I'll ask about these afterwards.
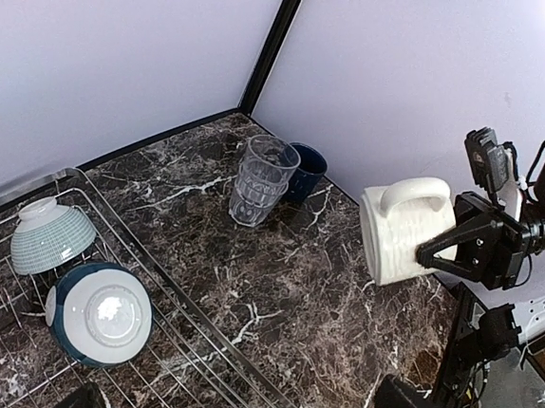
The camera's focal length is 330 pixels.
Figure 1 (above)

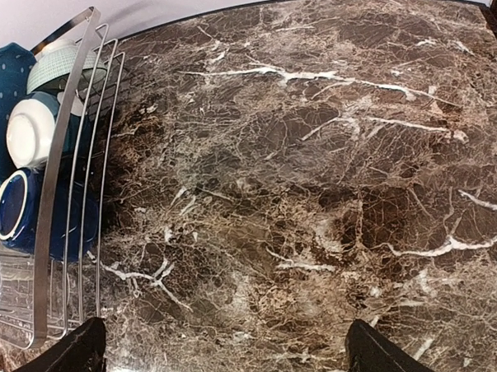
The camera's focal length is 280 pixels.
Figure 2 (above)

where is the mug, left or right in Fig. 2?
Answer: left
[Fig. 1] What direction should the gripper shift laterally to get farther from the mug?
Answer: left
